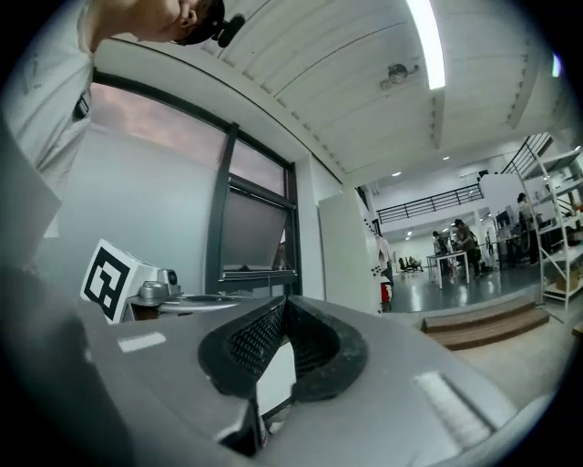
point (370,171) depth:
2.21 metres
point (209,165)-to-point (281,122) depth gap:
0.29 metres
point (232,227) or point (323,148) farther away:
point (323,148)
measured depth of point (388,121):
1.32 metres
